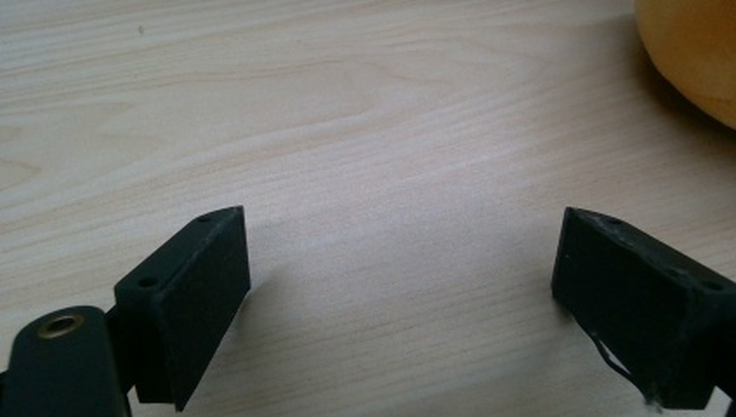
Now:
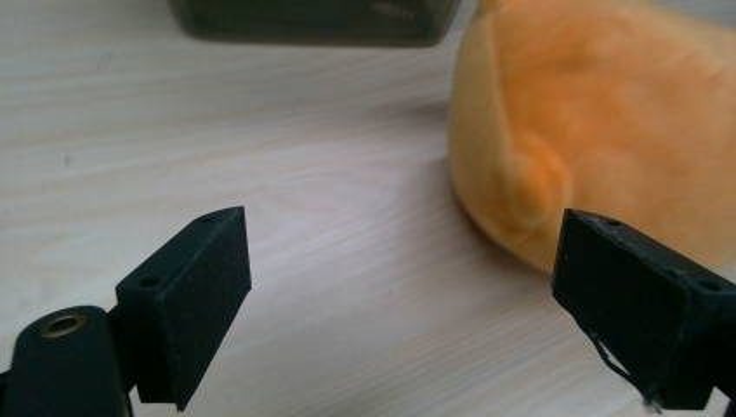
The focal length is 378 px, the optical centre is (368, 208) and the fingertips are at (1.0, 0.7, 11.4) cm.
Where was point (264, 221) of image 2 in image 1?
[358, 92]
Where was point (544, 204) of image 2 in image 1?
out of view
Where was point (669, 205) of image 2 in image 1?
out of view
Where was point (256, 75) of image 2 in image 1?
out of view
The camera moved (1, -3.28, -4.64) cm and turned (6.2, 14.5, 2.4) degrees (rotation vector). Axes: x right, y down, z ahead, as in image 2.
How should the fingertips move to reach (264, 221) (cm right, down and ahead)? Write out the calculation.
In image 1: (358, 92)
Lens distortion: small
Corrected for the turn = (358, 92) rotated by (-6.2, -14.5, -2.4) degrees = (257, 134)
Parallax in y = 134 - 221 = -87 px
Pixels from centre = 134 - 208 = -74 px
Depth = (focal length * move down - pixels from centre * move ahead) / parallax = (378 * (-3.28) - (-74) * (-4.64)) / (-87) = (-1239.84 - 343.36) / (-87) = -1583.2 / (-87) = 18.2 cm
Right of the camera = (x - centre x) * depth / focal length = (264 - 368) * 18.2 / 378 = -5.0 cm
Down from the camera = (y - centre y) * depth / focal length = (221 - 208) * 18.2 / 378 = 0.6 cm
Offset = (right, down, depth) - fingertips = (-5.0, 0.6, 18.2) - (1.0, 0.7, 11.4) = (-6.0, -0.1, 6.8) cm
Between the fingers? no
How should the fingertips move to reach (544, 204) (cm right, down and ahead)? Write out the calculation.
In image 1: out of view, so can't triangulate
Depth: about 14.5 cm
Right of the camera = (x - centre x) * depth / focal length = (544 - 368) * 14.5 / 378 = 6.8 cm
Down from the camera = (y - centre y) * depth / focal length = (204 - 208) * 14.5 / 378 = -0.2 cm
Offset = (right, down, depth) - fingertips = (6.8, -0.2, 14.5) - (1.0, 0.7, 11.4) = (5.8, -0.9, 3.1) cm
Between the fingers? no
